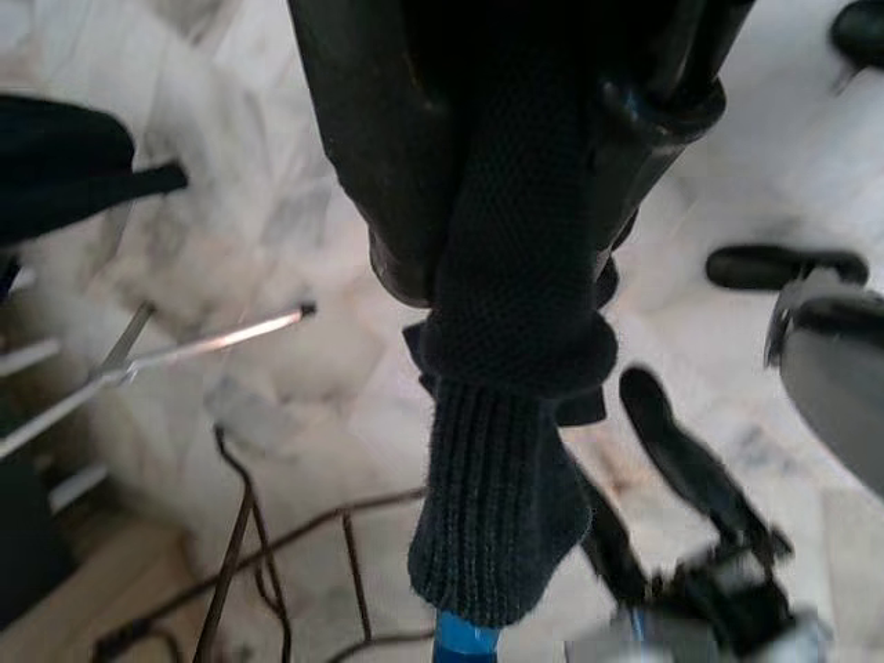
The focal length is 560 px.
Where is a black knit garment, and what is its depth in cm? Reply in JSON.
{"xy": [517, 341], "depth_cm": 6.2}
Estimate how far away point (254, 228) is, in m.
1.018
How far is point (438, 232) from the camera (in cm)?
6.9
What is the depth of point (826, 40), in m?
0.638
